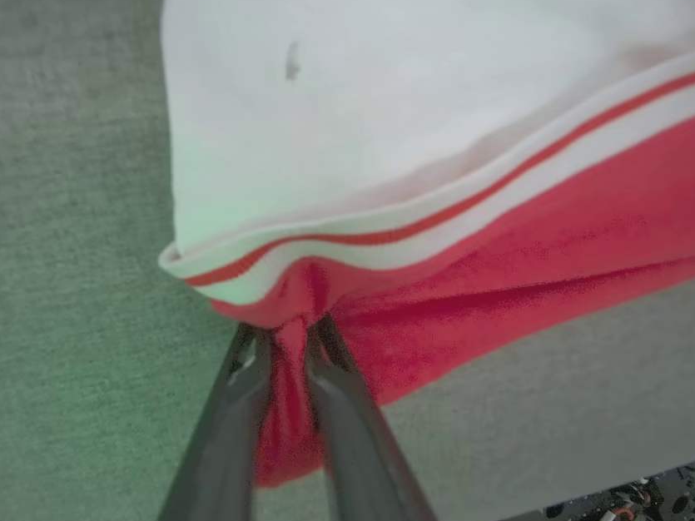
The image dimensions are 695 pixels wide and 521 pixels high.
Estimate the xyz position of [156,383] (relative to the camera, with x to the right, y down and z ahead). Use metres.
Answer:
(-0.046, 0.030, 0.093)

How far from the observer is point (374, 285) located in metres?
0.098

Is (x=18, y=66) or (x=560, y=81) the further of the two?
(x=560, y=81)

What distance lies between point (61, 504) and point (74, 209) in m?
0.082

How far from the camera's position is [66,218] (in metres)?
0.076

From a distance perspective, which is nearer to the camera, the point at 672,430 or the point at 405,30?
the point at 405,30

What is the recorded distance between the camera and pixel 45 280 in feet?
0.259

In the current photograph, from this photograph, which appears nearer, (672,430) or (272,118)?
(272,118)

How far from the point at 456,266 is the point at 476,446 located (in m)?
0.065

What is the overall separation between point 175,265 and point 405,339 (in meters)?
0.061

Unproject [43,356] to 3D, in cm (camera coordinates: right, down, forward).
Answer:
(-6.9, 2.2, 8.4)

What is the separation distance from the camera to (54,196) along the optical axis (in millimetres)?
75

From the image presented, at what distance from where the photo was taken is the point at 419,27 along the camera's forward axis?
3.44 inches

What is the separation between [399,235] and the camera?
0.317ft

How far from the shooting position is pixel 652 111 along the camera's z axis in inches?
4.35

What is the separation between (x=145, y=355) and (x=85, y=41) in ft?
0.223

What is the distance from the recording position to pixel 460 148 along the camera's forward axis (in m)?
0.097
